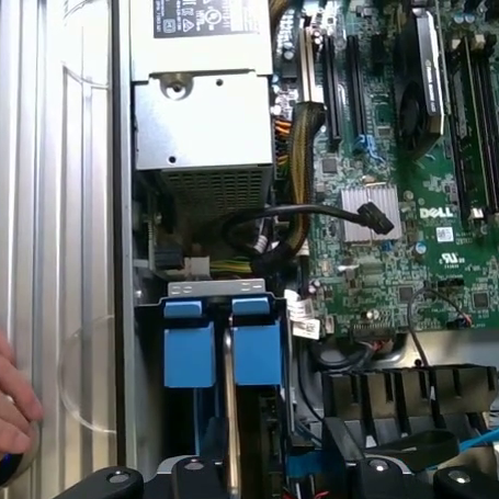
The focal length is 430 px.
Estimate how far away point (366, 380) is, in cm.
25.4
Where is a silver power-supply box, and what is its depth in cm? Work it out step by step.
Pixel: (202, 52)
Edge pixels: (134, 111), (268, 110)
Size in pixels = sqrt((268 - 134)^2 + (111 - 110)^2) = 134 px
Real size ≈ 6.2 cm
Distance = focal length * real size / size in pixels = 430 * 6.2 / 134 = 19.9 cm
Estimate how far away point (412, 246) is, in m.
0.340
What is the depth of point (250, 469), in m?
0.191
